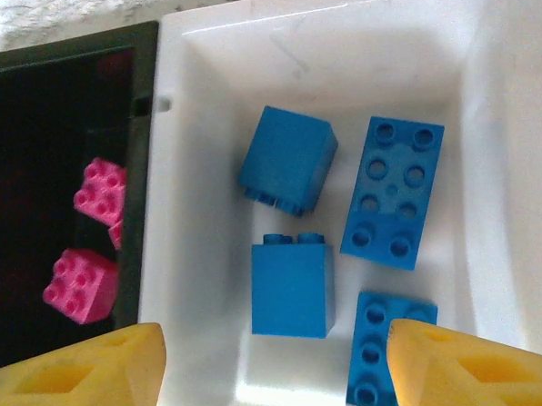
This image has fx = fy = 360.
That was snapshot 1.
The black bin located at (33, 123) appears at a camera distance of 199 mm.
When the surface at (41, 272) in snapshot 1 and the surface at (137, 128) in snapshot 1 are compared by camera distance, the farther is the surface at (41, 272) in snapshot 1.
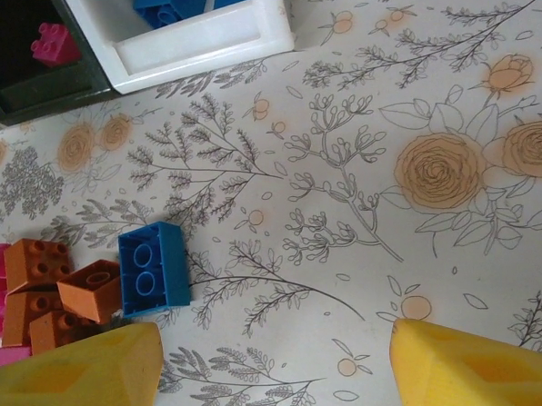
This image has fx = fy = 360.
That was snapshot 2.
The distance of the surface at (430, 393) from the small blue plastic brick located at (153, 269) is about 161 mm.
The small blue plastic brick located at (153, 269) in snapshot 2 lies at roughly 199 mm from the camera.
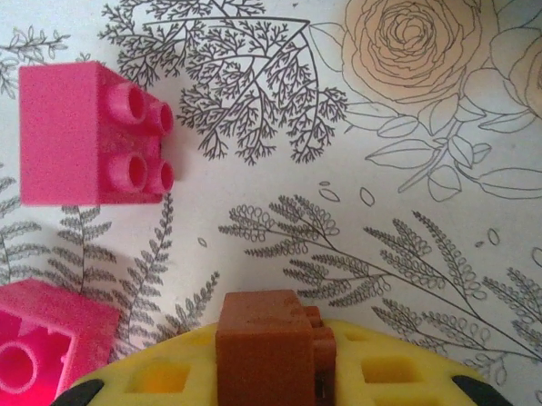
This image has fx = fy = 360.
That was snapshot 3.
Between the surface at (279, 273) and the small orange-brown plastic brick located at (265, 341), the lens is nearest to the small orange-brown plastic brick located at (265, 341).
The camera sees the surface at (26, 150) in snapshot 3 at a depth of 78 mm.
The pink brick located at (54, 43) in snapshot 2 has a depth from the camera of 283 mm.
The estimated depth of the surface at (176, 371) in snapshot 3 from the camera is 71 mm.
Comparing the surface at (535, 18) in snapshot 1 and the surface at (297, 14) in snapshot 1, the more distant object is the surface at (297, 14) in snapshot 1.
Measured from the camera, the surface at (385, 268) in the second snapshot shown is 169 mm away.
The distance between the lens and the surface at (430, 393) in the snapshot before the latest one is 72 mm.
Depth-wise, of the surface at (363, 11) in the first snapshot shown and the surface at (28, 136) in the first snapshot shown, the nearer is the surface at (363, 11) in the first snapshot shown.
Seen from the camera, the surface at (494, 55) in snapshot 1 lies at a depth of 101 mm.
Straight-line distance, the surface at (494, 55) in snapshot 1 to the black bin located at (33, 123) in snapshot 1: 221 mm.
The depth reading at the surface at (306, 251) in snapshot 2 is 186 mm.
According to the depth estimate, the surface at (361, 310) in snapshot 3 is 99 mm from the camera.
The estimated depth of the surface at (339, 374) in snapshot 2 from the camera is 166 mm.
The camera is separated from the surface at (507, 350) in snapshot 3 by 93 mm.
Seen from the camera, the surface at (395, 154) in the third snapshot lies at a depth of 97 mm.
